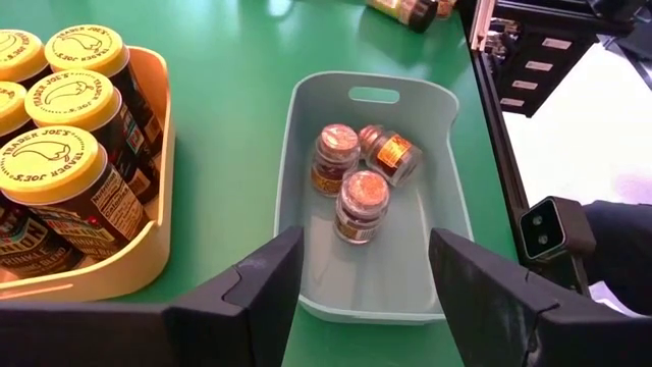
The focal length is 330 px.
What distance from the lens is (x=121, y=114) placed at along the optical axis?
8.91 inches

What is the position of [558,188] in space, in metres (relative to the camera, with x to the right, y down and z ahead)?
(0.989, 0.003, 1.407)

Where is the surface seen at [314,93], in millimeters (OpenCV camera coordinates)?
(-13, -83, 290)

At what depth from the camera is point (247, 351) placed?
64 mm

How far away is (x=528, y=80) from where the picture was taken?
2.010 ft

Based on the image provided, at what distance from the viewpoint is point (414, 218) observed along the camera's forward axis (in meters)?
0.302

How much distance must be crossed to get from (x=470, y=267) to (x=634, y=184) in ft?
6.324

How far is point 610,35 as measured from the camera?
54.0 centimetres

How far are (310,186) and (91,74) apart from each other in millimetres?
183

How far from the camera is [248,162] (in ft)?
1.062

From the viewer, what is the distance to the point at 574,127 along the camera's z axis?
1637 millimetres

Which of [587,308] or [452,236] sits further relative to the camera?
[452,236]

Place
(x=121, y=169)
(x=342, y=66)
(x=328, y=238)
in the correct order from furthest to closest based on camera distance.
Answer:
(x=342, y=66)
(x=328, y=238)
(x=121, y=169)

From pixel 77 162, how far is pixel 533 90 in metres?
0.717

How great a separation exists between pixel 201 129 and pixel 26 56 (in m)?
0.143

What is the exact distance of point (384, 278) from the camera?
10.57 inches

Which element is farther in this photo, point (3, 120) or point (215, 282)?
point (3, 120)
